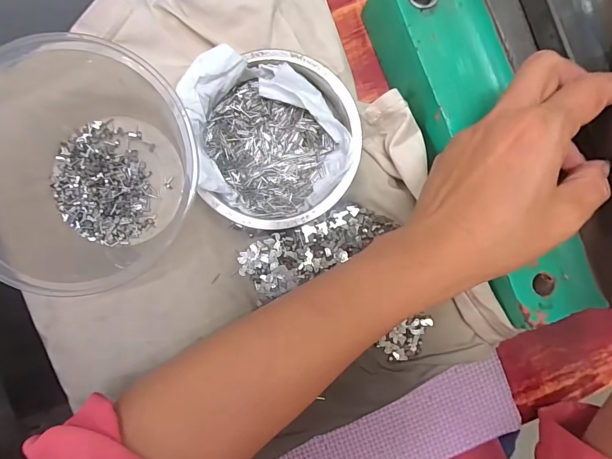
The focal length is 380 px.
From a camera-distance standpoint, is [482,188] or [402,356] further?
[402,356]

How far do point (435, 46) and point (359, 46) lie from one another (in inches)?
2.82

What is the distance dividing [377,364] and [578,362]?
16.8 centimetres

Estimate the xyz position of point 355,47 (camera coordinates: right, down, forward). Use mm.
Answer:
(38, -144, 304)

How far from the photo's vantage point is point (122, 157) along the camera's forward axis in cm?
27.3

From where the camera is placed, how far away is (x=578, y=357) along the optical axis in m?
0.322

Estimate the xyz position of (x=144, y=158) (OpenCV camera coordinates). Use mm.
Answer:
(-123, -54, 278)

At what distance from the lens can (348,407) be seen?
28.8 centimetres

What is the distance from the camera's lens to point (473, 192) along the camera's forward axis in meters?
0.185

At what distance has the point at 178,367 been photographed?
0.192 m

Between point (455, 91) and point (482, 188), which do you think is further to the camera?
point (455, 91)

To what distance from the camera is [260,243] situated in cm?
27.9

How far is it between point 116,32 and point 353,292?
24.7 cm

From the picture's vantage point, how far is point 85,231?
0.879 ft

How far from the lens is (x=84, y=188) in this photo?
0.267 meters

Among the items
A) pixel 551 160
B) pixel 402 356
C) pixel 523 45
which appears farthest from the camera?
pixel 402 356

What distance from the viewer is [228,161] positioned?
279 mm

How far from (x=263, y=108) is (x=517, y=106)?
0.539 ft

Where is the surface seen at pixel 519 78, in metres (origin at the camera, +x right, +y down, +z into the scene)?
(0.107, -0.076, 0.201)

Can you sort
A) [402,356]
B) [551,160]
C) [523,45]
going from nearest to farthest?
1. [551,160]
2. [523,45]
3. [402,356]

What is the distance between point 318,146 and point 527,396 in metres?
0.257

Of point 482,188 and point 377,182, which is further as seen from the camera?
point 377,182

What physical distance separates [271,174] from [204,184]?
0.210 feet
